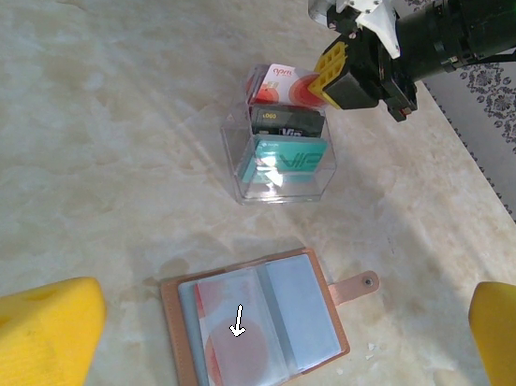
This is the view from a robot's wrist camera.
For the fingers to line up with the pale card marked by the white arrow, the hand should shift 0.040 m left.
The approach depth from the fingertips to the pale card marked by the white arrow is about 0.135 m.
